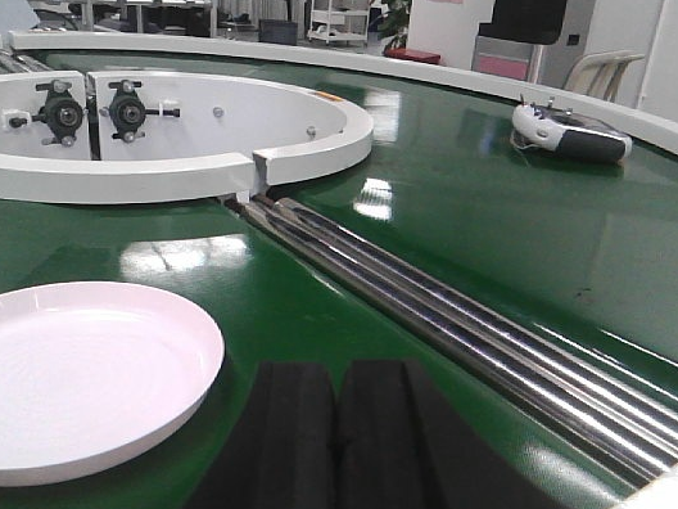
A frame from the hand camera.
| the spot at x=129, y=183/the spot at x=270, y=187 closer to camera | the spot at x=129, y=183 |
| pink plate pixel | x=55, y=378 |
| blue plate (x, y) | not in view |
